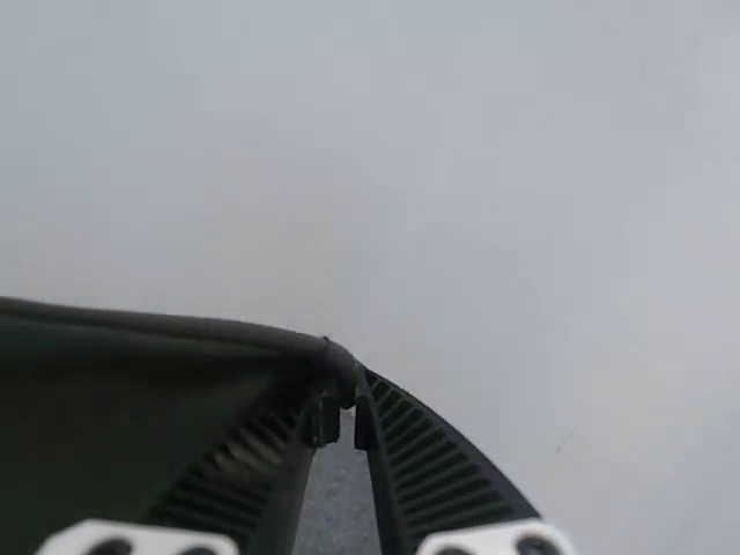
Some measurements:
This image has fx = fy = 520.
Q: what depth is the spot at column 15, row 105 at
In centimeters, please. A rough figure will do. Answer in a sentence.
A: From where the picture was taken, the spot at column 15, row 105 is about 42 cm away.
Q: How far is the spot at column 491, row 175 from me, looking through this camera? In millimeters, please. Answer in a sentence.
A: The distance from the camera to the spot at column 491, row 175 is 440 mm.
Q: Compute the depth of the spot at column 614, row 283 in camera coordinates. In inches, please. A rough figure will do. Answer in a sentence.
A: Along the camera's viewing axis, the spot at column 614, row 283 is 18 in out.
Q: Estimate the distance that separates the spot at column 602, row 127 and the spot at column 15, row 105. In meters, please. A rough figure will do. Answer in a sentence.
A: Taking depth into account, the spot at column 602, row 127 and the spot at column 15, row 105 are 0.48 m apart.
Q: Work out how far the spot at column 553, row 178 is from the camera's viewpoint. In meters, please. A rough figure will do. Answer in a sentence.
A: Seen from the camera, the spot at column 553, row 178 lies at a depth of 0.44 m.
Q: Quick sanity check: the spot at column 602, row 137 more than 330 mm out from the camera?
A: Yep.
